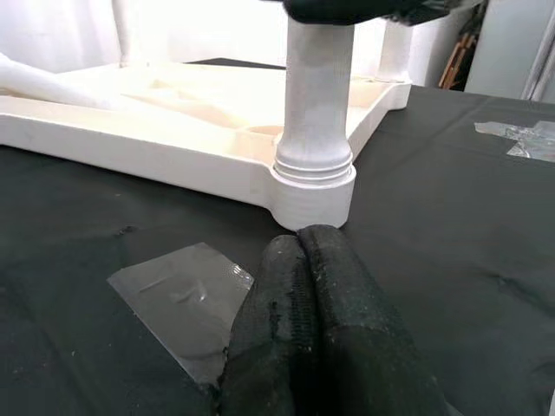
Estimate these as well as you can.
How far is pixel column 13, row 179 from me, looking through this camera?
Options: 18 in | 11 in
11 in
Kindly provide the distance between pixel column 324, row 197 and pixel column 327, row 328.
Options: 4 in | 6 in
6 in
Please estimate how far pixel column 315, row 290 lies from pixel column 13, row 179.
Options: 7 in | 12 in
12 in
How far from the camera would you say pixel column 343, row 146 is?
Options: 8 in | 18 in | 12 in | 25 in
8 in
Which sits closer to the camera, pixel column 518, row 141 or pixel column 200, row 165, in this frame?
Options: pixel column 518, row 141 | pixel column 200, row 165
pixel column 200, row 165
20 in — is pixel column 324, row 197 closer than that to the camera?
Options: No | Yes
Yes
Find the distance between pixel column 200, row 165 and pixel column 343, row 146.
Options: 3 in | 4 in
4 in
